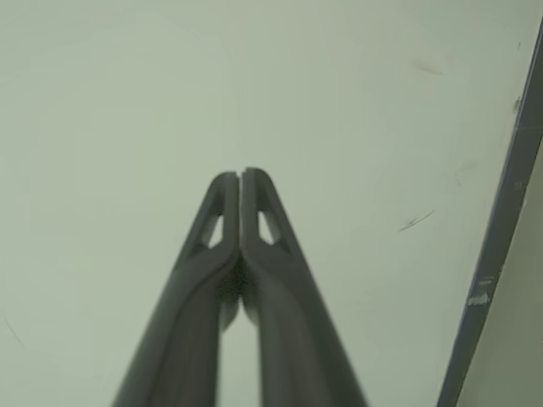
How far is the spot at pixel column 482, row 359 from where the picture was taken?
The spot at pixel column 482, row 359 appears at a camera distance of 94.9 cm.

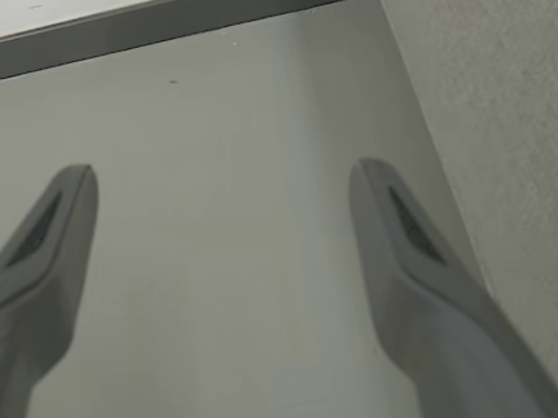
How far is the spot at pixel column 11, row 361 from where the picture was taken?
The spot at pixel column 11, row 361 appears at a camera distance of 7.2 cm.

